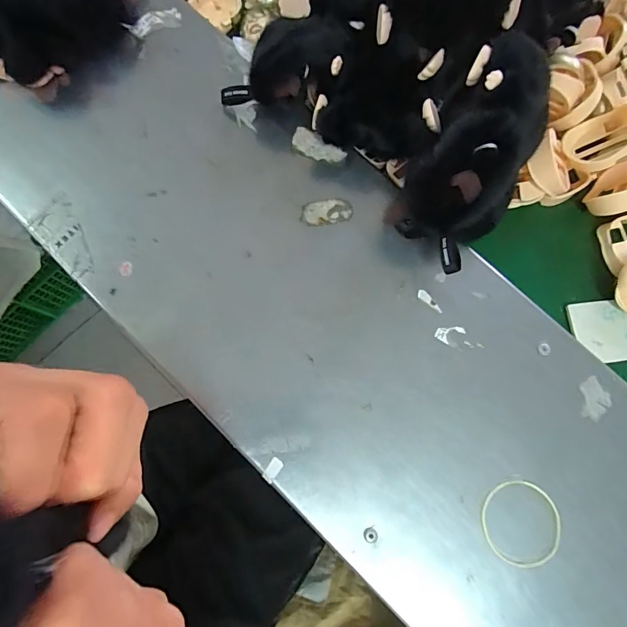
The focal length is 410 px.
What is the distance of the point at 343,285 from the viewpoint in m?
0.326

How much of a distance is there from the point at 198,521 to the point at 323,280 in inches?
9.88

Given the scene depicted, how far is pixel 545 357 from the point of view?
320mm

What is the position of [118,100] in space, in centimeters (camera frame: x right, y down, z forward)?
(-17.4, -19.0, 36.7)

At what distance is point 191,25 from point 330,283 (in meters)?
0.276

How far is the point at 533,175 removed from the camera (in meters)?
0.346

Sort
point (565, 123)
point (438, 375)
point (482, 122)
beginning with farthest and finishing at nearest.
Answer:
point (565, 123) → point (438, 375) → point (482, 122)

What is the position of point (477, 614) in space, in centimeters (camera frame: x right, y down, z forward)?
(11.0, 20.1, 27.5)

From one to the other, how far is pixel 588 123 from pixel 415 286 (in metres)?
0.220

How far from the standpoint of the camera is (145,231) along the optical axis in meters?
0.329

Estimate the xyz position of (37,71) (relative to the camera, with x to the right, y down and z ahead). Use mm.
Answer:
(-231, -203, 345)

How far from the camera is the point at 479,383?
0.312 m

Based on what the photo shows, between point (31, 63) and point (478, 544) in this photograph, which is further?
point (31, 63)

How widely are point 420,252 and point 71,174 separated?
0.958ft

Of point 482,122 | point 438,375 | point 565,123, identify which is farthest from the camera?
point 565,123

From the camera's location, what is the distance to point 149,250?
328 millimetres

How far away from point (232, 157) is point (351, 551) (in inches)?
12.54

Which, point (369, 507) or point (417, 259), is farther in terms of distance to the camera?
point (417, 259)

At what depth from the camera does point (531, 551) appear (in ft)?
0.934

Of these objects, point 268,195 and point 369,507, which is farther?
point 268,195

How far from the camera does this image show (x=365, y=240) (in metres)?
0.333

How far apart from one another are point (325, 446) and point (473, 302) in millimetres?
161

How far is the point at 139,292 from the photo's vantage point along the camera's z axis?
321mm
